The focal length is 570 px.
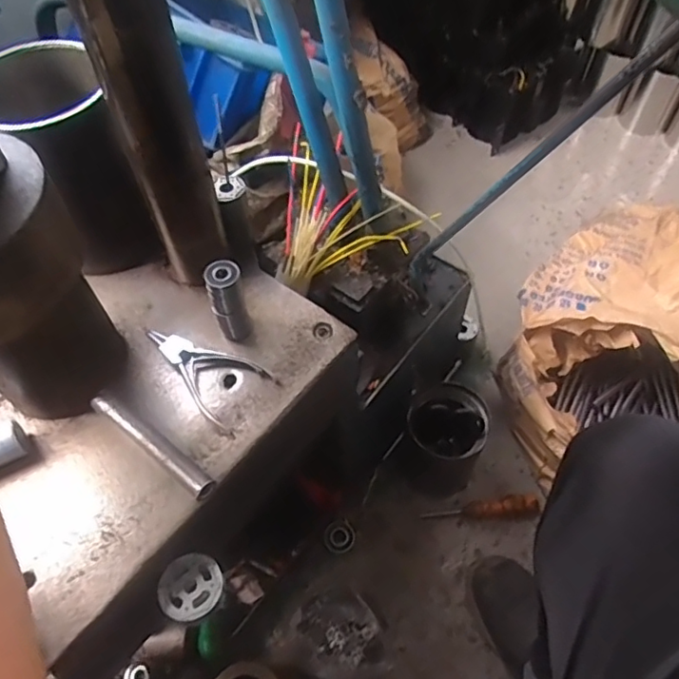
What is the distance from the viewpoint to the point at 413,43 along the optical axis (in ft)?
4.51

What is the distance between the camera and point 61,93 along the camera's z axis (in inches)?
22.64

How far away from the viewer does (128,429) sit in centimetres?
49.0

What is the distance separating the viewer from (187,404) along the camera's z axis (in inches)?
20.64

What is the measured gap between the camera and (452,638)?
795 mm

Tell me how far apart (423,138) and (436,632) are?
1079 millimetres

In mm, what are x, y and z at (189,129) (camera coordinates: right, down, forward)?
(-125, -176, 476)

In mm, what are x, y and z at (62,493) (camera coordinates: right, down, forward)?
(-236, 131, 483)

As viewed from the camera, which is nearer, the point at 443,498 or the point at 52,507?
the point at 52,507

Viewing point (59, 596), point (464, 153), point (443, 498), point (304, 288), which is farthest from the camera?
point (464, 153)

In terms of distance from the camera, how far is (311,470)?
32.71 inches

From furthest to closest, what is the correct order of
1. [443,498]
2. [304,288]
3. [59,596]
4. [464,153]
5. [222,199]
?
[464,153], [443,498], [304,288], [222,199], [59,596]

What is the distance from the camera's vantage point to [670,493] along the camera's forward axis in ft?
1.38

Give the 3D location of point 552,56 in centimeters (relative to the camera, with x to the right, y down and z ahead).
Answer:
(51.2, -67.9, 136.3)

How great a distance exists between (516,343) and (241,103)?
0.55 meters

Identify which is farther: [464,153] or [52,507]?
[464,153]

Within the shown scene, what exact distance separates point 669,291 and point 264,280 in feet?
2.17

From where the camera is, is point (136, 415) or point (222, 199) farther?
point (222, 199)

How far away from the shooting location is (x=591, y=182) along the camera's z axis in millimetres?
1347

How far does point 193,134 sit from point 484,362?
71.5 cm

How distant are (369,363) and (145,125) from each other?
0.40m

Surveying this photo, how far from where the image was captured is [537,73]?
131.0 centimetres

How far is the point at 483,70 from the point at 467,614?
112.8cm
